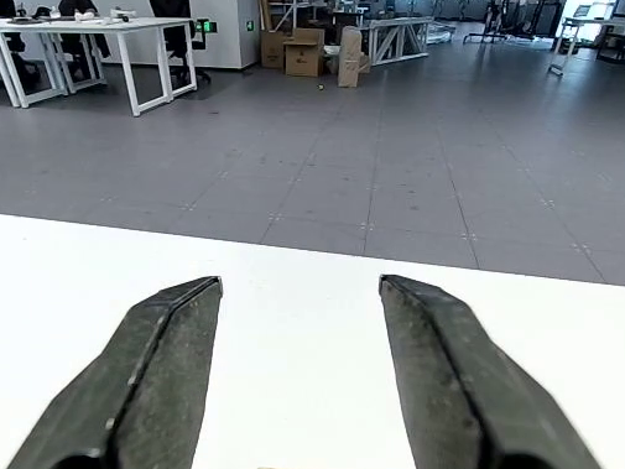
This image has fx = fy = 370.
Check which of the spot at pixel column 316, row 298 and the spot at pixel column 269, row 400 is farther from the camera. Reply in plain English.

The spot at pixel column 316, row 298 is more distant.

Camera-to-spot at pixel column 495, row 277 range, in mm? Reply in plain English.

Its depth is about 316mm.

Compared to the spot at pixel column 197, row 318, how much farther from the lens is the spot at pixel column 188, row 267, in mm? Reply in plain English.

Approximately 236mm.

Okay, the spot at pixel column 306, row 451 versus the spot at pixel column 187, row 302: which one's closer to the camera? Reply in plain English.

Should be the spot at pixel column 187, row 302.

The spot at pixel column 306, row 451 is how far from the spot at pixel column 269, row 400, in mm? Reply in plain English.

Estimated: 38mm.

